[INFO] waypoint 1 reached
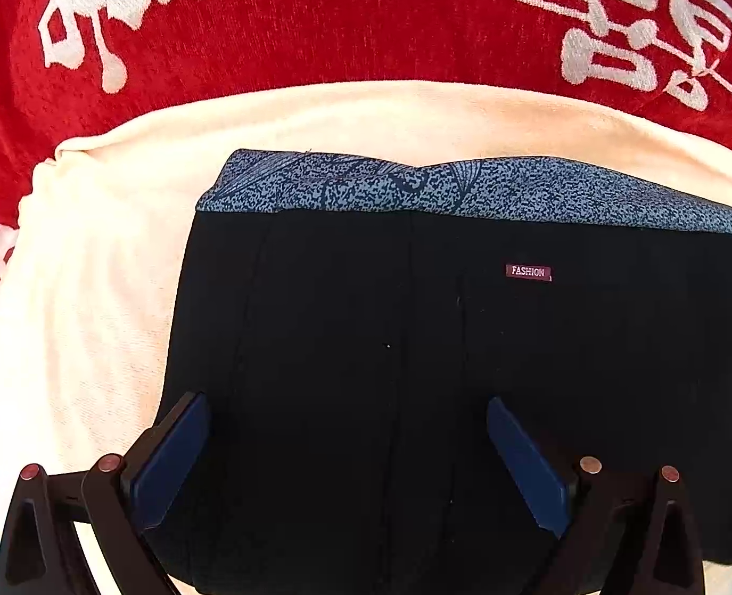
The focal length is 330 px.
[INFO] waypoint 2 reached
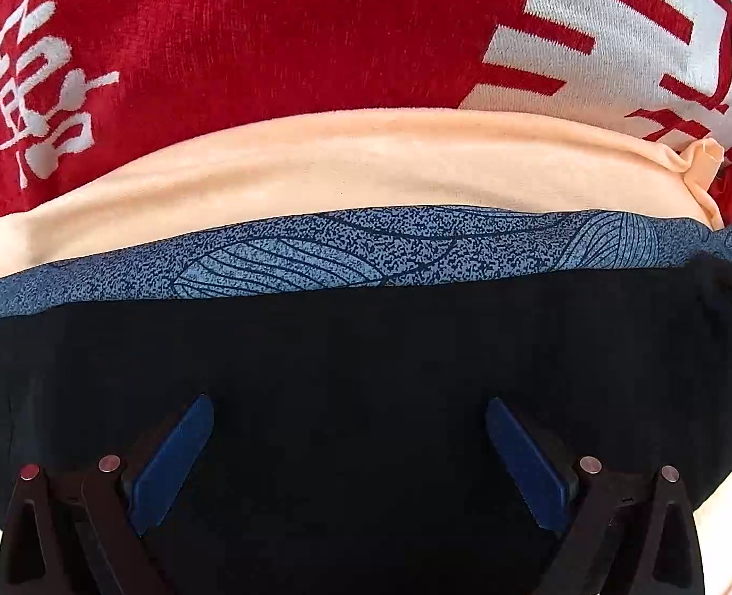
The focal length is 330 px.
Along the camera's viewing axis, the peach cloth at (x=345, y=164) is 21.2 cm out.
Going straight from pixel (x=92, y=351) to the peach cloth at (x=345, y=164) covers 22.0 cm.
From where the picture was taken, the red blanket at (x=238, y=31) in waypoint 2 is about 15.3 cm away.
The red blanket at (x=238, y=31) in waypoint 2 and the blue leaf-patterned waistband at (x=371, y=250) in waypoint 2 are 17.6 cm apart.
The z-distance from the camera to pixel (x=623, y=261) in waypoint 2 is 18.7 cm.
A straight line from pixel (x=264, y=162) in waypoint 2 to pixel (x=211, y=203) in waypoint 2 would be 4.8 cm long.
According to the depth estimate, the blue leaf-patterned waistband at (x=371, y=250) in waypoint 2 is 18.9 cm from the camera.
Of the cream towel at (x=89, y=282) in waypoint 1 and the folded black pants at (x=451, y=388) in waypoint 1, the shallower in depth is the folded black pants.
